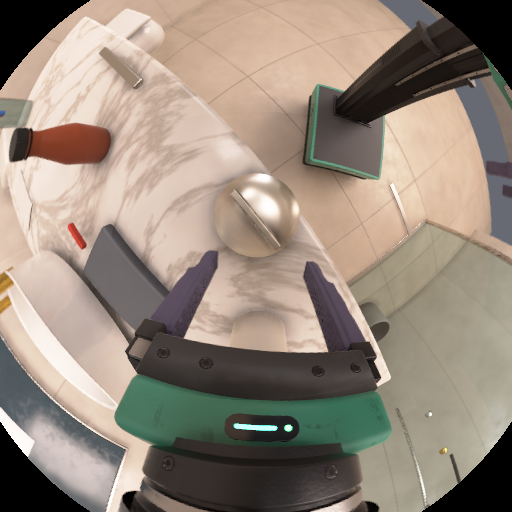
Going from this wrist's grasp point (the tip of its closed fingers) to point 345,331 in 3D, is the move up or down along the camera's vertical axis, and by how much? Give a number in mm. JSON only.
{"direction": "down", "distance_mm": 31}

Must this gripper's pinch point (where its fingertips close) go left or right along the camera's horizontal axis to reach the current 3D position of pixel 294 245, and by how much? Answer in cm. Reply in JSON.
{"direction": "right", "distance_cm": 3.9}

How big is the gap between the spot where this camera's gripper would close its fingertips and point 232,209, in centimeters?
6.0

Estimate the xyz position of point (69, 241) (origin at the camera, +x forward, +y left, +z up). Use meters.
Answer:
(0.218, 0.352, 0.027)

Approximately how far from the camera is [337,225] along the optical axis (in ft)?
3.543

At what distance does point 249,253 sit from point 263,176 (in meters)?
0.080

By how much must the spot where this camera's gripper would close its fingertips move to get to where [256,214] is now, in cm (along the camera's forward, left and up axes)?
(-0.4, 0.5, 4.5)

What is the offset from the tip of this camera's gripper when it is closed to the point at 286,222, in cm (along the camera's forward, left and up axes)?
(1.0, -2.5, 4.1)

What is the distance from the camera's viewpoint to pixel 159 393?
0.036 metres

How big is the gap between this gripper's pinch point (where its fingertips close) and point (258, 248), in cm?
2.7

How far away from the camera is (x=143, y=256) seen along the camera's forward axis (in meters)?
0.221

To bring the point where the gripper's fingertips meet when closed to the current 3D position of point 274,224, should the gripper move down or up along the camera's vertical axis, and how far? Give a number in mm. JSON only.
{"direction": "up", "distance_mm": 38}

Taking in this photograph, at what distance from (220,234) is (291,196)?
0.270 feet

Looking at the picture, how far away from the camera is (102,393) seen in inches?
10.83

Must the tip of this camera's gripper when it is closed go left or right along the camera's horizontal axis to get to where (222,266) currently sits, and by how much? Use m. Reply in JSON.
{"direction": "left", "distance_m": 0.046}

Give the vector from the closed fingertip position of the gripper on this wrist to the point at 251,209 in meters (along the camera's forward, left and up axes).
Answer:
(-0.006, 0.009, 0.049)

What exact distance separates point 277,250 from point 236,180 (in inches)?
3.29

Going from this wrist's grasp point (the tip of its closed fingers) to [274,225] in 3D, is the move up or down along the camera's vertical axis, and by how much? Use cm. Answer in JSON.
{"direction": "up", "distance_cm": 3.7}

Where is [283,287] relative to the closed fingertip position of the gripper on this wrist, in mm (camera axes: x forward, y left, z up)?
(61, -30, -32)

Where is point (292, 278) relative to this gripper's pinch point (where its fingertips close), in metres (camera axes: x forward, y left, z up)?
(0.055, -0.040, -0.020)
